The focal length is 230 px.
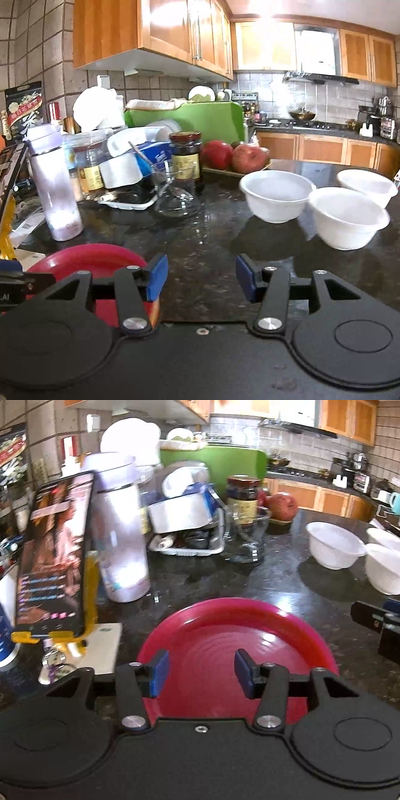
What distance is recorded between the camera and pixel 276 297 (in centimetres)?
6.8

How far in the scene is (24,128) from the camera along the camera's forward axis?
0.73 meters

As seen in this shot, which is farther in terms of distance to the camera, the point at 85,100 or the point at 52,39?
the point at 52,39

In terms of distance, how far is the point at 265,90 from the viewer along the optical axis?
104.49 inches

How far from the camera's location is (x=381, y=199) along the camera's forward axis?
30.1 cm

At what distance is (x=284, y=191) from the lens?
0.40 meters

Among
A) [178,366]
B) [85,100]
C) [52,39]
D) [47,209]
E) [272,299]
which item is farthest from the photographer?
[52,39]

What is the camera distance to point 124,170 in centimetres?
41.6

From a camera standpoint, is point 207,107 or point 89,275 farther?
point 207,107

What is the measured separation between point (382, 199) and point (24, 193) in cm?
82.8

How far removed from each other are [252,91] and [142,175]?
109.60 inches

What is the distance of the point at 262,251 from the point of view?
29.4cm

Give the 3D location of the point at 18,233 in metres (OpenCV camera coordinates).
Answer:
(-0.342, 0.061, 0.330)

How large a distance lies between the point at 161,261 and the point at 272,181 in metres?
0.33

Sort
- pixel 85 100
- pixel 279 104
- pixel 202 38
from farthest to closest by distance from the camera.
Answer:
1. pixel 279 104
2. pixel 202 38
3. pixel 85 100

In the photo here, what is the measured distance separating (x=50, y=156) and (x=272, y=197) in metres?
0.38

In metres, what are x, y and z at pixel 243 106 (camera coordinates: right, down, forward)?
(0.530, -1.139, 2.613)

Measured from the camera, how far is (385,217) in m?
0.24

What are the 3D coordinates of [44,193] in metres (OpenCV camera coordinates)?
(-0.243, -0.011, 0.301)

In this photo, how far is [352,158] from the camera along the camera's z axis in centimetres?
216.8

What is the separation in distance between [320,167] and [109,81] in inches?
39.72

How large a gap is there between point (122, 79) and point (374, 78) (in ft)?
8.91

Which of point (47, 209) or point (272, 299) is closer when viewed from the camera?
point (272, 299)
